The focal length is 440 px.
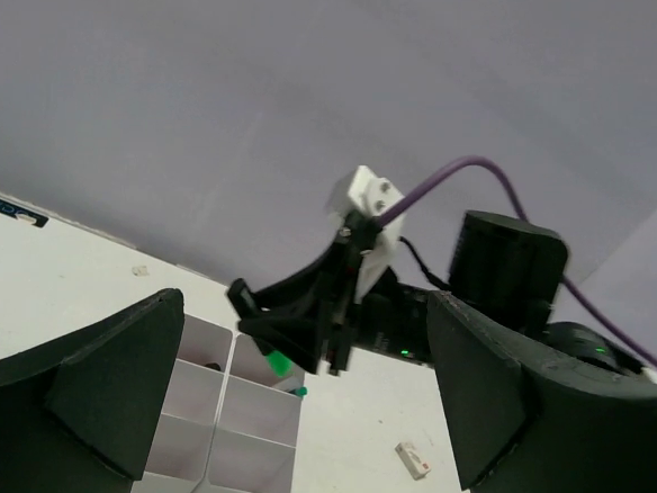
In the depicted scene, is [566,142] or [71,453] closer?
[71,453]

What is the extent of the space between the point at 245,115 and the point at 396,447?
585 mm

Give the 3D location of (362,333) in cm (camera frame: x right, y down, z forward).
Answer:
(2.4, 6.2, 31.6)

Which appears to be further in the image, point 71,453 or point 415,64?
point 415,64

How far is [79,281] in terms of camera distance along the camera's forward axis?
0.609 m

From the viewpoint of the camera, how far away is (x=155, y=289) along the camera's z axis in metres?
0.689

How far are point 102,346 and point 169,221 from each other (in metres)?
0.715

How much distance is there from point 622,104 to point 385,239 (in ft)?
2.520

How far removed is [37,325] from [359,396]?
50.3 cm

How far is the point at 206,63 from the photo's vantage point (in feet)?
2.132

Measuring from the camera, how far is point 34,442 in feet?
0.237

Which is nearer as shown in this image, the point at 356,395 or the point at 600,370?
the point at 600,370

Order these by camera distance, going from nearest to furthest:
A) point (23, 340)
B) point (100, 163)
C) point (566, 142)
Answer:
point (23, 340)
point (100, 163)
point (566, 142)

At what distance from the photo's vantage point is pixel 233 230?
0.799 m

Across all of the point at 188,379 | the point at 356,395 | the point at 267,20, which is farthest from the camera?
the point at 356,395

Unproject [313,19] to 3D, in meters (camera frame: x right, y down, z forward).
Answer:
(-0.022, -0.332, 0.645)

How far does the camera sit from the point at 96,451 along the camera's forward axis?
9.2cm

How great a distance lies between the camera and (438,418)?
2.807 feet

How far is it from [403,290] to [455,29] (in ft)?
1.751

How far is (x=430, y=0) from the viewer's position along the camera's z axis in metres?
0.658

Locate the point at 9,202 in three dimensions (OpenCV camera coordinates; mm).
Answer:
(-488, -68, 658)

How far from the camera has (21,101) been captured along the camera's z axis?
0.631 m

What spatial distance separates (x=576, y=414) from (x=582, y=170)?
0.933 metres
